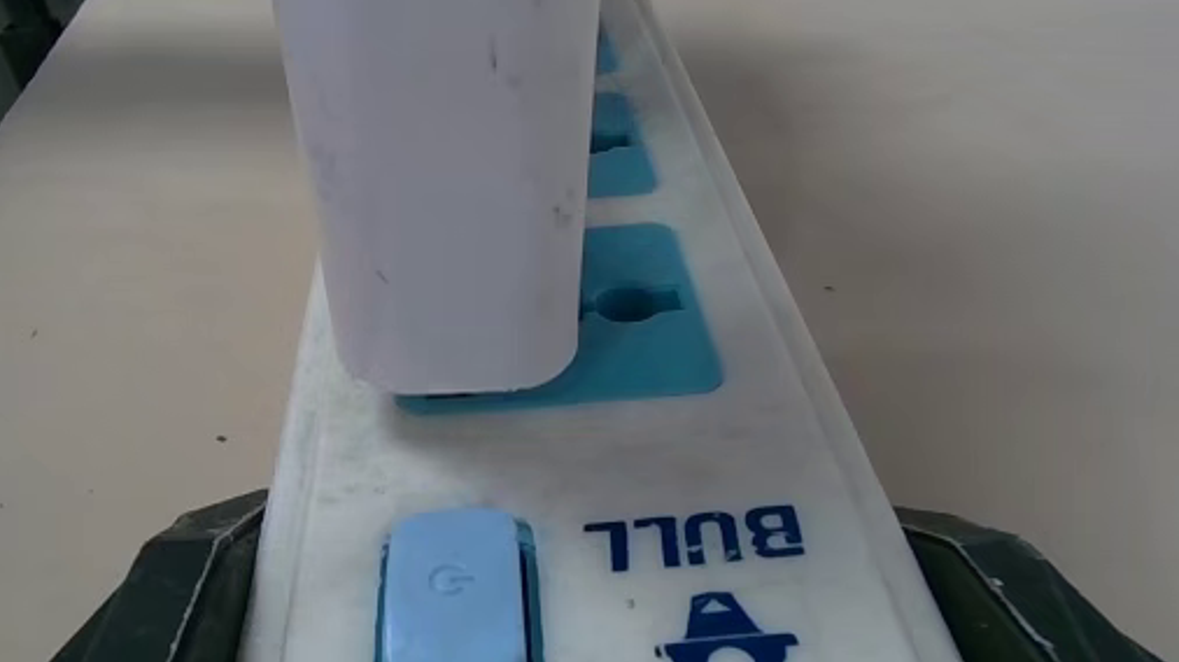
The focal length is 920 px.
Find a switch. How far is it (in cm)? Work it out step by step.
Position in the image: (453, 625)
Opposite edges: (383, 613), (525, 613)
Apparent size = 525 − 383 = 142 px
Real size ≈ 1.0 cm
Distance from the camera = focal length × real size / apparent size = 920 × 1.0 / 142 = 6.5 cm
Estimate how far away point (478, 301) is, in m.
0.076
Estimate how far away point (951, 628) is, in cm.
7.3
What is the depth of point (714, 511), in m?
0.075
